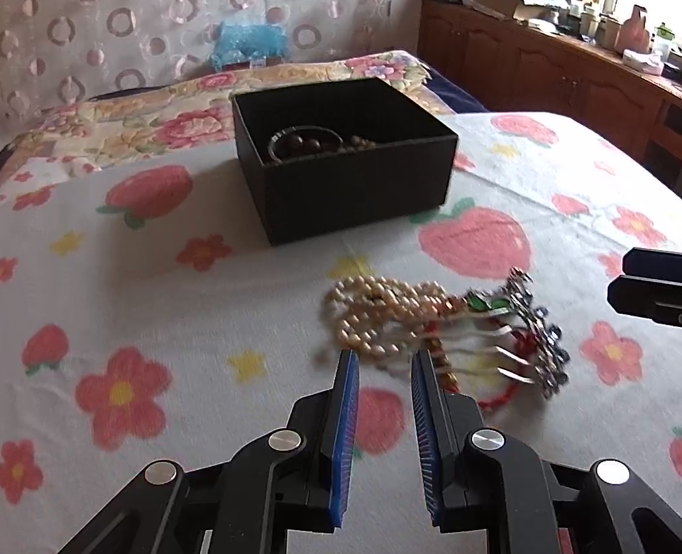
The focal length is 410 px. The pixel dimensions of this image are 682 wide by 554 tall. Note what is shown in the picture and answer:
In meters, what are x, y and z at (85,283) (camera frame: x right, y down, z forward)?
(-0.164, 0.006, 0.224)

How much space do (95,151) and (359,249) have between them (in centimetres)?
100.1

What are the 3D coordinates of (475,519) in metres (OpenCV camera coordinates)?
(0.023, 0.045, 0.062)

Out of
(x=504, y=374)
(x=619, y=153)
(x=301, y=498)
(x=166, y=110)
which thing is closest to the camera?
(x=301, y=498)

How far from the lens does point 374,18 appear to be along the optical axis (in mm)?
1871

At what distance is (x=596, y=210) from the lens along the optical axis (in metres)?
0.286

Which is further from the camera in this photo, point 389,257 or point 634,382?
point 389,257

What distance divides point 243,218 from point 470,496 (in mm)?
237

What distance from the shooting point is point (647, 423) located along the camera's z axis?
15.5 centimetres

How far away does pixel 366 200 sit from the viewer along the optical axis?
0.249 m

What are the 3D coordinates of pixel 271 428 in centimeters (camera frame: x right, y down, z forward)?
(-3.1, 6.5, 16.6)

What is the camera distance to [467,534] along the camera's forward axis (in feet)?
0.429

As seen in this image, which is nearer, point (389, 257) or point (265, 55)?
point (389, 257)

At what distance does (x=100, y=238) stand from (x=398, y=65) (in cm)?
132.6

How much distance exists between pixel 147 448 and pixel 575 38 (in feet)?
6.288

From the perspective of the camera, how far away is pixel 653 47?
3.430ft

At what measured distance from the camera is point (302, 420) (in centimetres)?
9.0

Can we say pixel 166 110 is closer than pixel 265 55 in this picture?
Yes

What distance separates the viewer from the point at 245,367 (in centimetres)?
18.8

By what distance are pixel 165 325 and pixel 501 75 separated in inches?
72.46

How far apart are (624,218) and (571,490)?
308 millimetres

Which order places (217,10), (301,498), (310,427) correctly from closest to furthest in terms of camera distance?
(301,498), (310,427), (217,10)

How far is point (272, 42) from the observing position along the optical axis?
1.756m
